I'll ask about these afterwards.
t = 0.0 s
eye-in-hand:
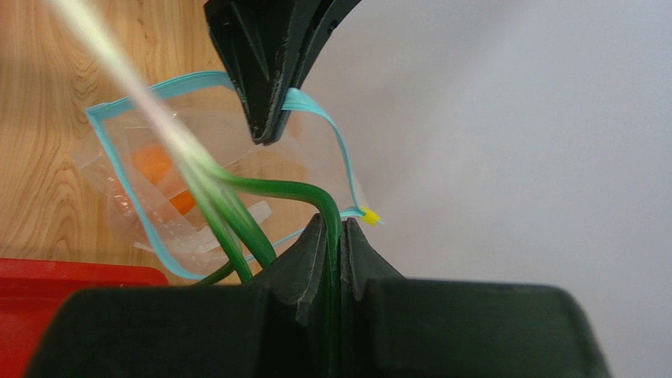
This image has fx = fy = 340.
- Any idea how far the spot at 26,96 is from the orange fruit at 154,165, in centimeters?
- roughly 13.2 centimeters
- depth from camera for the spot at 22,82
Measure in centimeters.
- roughly 33.5 centimeters
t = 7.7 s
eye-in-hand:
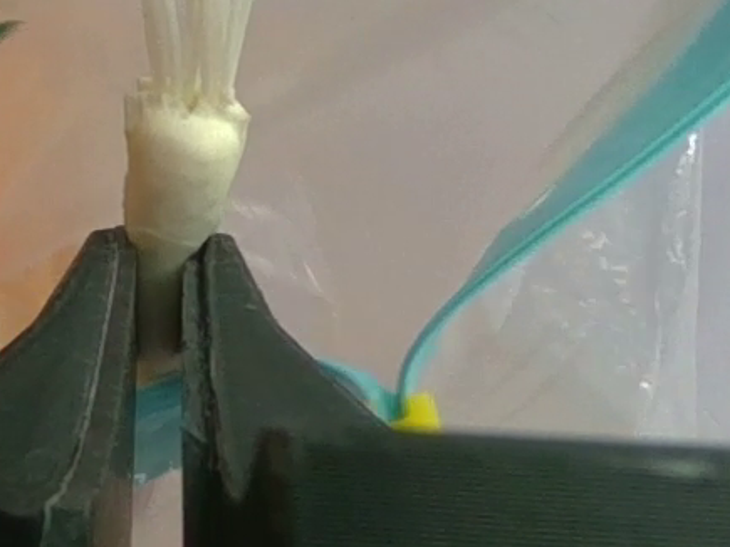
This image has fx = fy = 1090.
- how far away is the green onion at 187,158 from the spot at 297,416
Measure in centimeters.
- roughly 4.6 centimeters
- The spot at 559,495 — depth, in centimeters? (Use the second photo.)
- roughly 3.6 centimeters
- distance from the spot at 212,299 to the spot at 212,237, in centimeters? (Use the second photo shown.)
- roughly 1.9 centimeters
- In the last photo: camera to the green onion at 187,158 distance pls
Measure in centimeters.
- roughly 12.5 centimeters
